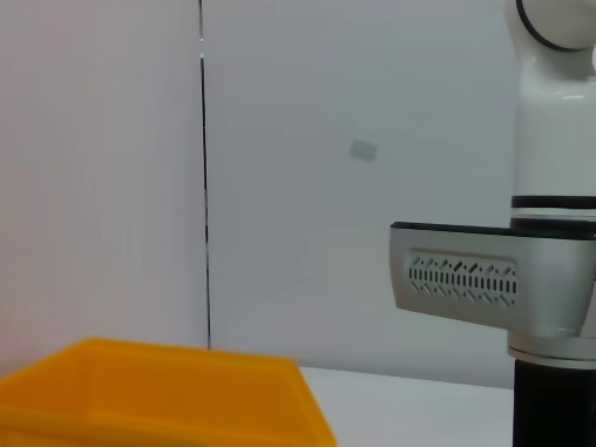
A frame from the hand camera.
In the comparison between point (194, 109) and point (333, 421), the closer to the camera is point (333, 421).
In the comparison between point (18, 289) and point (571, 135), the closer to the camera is point (571, 135).
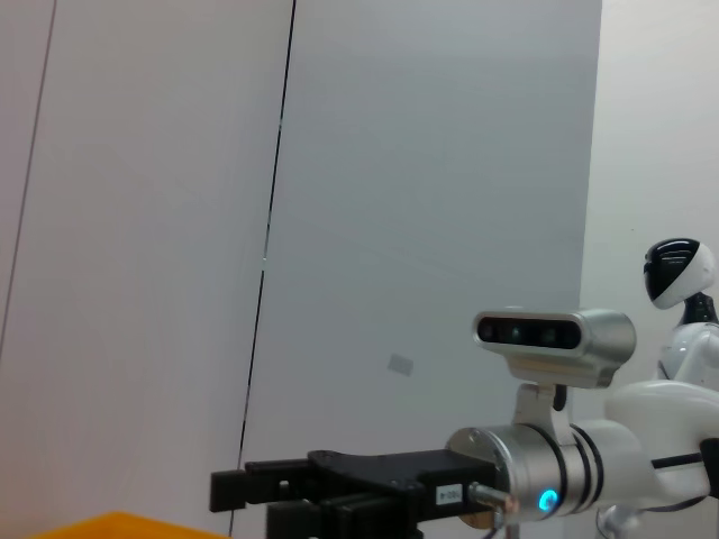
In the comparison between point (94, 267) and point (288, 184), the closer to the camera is point (94, 267).
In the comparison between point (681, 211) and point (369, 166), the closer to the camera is point (369, 166).
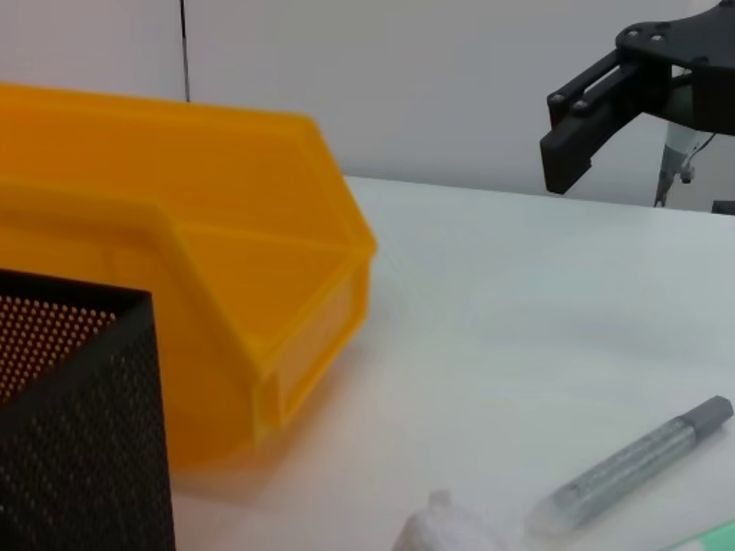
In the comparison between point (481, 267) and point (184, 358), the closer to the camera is point (184, 358).
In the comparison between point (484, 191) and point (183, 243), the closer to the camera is point (183, 243).
